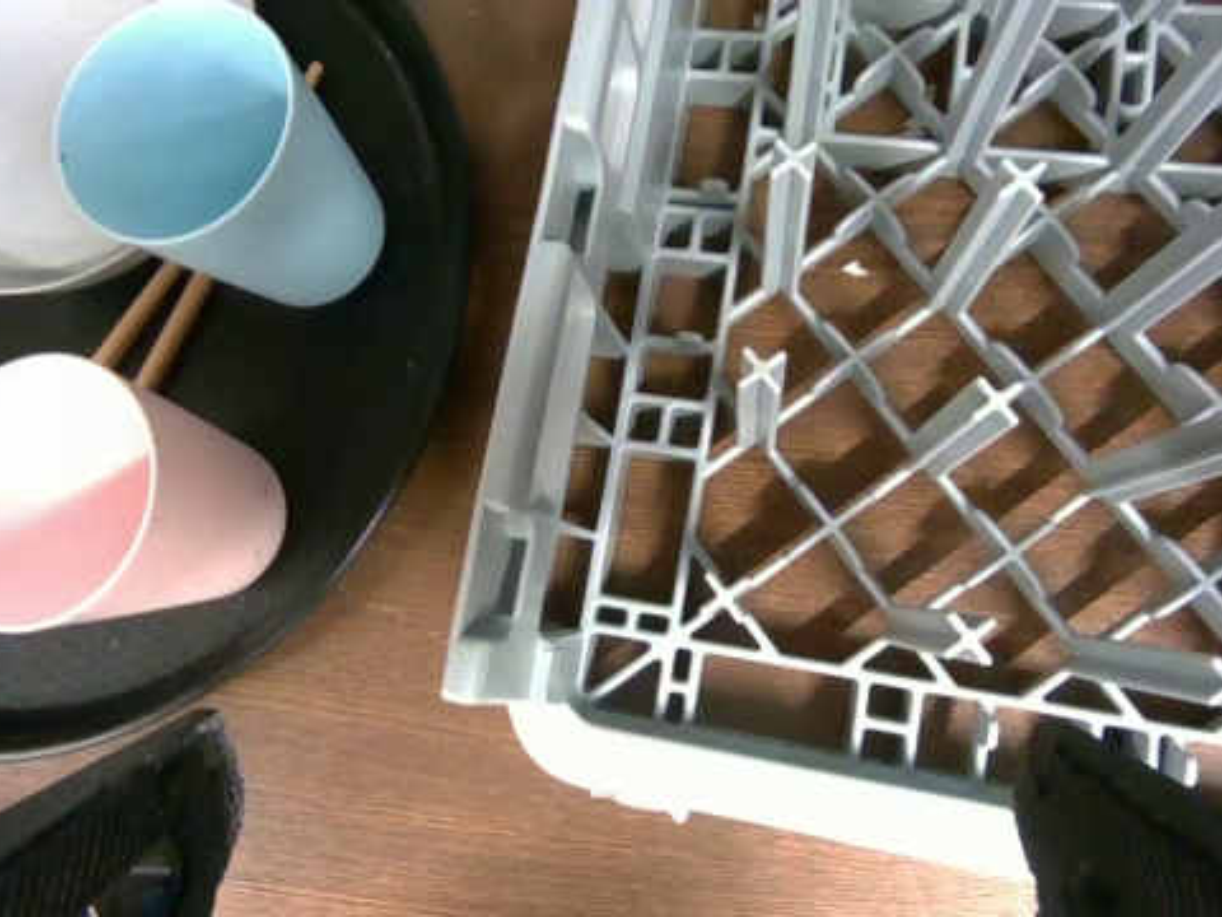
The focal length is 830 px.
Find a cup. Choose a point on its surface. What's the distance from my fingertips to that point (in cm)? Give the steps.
Where the fingertips would meet: at (622, 760), depth ≈ 9.5 cm
Cup: at (210, 166), depth ≈ 28.4 cm
Ahead = object depth − fingertip depth = 28.4 − 9.5 = 18.9 cm
Right of the fingertips ≈ -14.3 cm
Down from the fingertips ≈ -13.5 cm
Total distance = √(ahead² + right² + down²) = √(18.9² + (-14.3)² + (-13.5)²) = 27.3 cm
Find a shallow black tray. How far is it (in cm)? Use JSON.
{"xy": [316, 380], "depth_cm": 31.0}
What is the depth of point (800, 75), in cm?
23.8
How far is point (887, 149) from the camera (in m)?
0.278
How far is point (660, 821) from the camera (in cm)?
27.0
